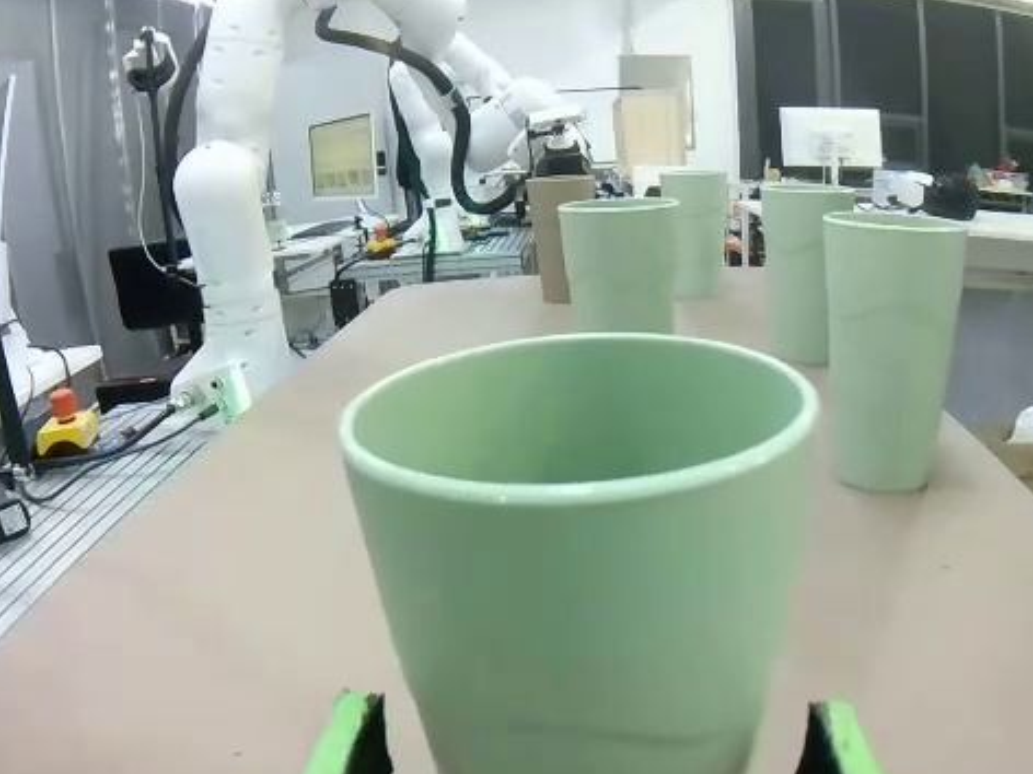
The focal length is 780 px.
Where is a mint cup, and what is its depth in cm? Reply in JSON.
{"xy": [583, 510], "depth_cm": 10.8}
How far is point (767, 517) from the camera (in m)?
0.121
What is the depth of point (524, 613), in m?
0.117
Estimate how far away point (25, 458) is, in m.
0.721
